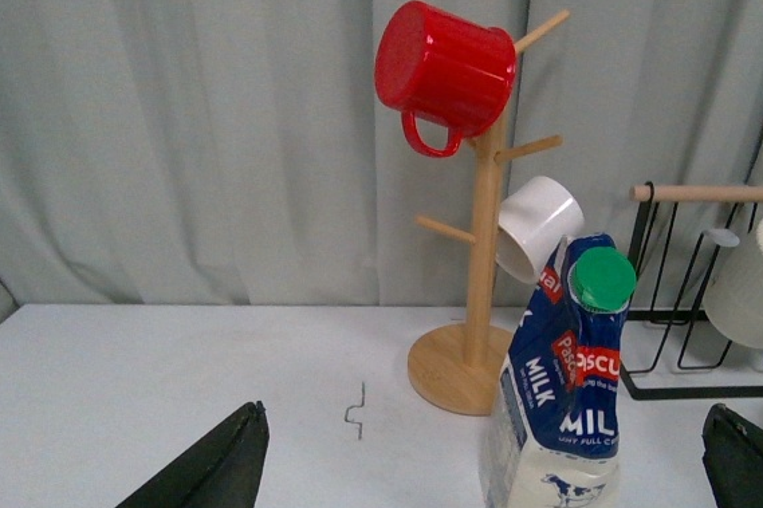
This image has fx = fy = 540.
forward end effector travel left to the cup at x=445, y=69 (meters) ... 0.264
left/right shift for the green cap (meters; positive means right) ... +0.077
fingers to the green cap forward along the approach axis (meters) ... 0.150
